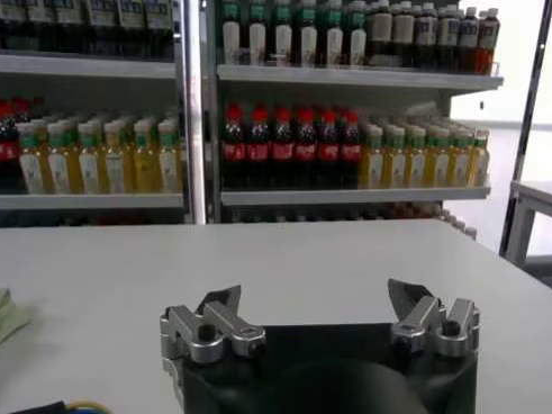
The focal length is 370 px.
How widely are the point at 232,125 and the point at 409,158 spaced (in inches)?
22.23

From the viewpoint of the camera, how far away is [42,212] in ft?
4.313

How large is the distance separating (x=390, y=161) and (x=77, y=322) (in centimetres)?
98.3

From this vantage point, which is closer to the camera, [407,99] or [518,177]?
[518,177]

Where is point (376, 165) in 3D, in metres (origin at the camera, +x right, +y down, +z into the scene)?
(0.320, -0.131, 1.150)

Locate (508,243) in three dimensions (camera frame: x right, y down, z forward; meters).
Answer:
(0.759, 0.119, 1.133)

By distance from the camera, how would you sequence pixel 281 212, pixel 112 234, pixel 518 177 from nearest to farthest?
1. pixel 112 234
2. pixel 518 177
3. pixel 281 212

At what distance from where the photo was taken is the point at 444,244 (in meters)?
0.568

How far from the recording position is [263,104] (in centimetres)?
138.2

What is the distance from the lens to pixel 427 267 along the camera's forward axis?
492 mm

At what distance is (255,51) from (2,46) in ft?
2.163

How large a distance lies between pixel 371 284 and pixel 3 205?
1.073 meters

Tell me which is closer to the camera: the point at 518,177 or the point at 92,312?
the point at 92,312

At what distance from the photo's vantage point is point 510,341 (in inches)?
13.20

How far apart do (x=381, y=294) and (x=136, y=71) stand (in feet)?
2.987

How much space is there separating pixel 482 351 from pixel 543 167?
2.080 meters

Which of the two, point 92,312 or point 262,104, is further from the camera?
point 262,104

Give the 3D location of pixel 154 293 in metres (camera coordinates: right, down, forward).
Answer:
(-0.138, 0.098, 0.433)

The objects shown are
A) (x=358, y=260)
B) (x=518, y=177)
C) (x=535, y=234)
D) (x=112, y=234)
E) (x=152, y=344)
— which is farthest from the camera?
(x=535, y=234)

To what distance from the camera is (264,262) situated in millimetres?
506

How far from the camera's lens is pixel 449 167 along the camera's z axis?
1170 mm

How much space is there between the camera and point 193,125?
0.955 meters

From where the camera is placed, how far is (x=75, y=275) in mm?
474
